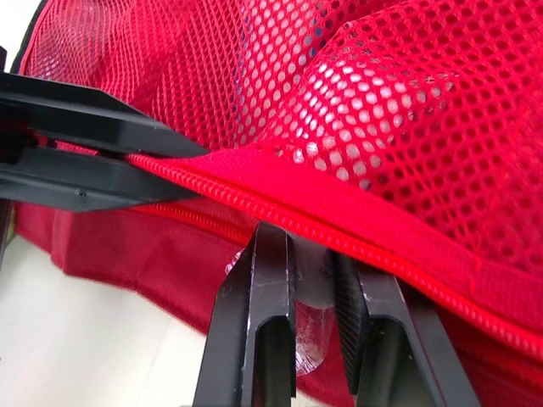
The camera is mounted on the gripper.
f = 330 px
pixel x=132, y=192 z distance from camera (mm): 91
farther object (pixel x=476, y=16 | pixel x=250, y=350): pixel x=476, y=16
pixel x=70, y=29 z distance from camera (mm): 192
pixel x=508, y=224 z-depth (mm): 74
pixel x=318, y=134 distance to camera (mm): 86
measured depth of pixel x=12, y=182 (mm): 93
3D distance between pixel x=12, y=182 and pixel x=318, y=134 (mm): 87
estimated 3D distance, pixel x=476, y=16 to pixel x=70, y=29 (mm): 209
